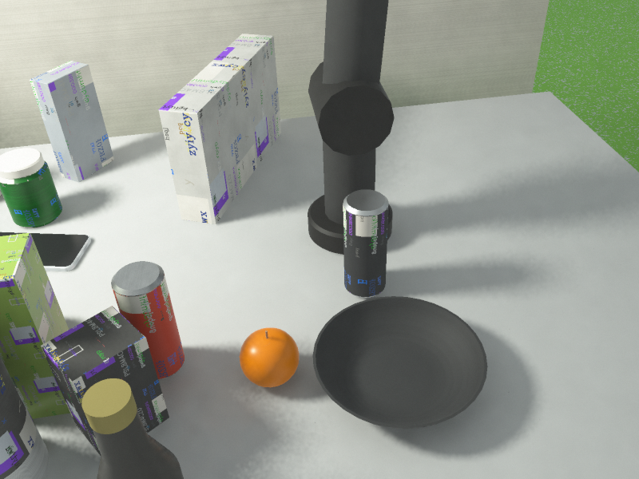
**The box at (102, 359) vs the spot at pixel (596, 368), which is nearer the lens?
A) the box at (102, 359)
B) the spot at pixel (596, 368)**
A

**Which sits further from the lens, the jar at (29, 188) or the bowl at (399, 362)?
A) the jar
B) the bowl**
A

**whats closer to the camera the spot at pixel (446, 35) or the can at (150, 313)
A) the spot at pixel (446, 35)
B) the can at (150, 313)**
B

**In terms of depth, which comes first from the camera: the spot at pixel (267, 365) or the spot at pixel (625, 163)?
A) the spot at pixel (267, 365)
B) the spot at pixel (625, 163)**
A

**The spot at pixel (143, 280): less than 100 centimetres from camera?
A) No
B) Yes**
B

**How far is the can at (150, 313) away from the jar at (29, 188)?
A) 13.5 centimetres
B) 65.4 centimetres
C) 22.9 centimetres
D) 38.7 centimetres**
D

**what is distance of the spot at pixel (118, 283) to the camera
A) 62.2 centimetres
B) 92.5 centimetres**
A

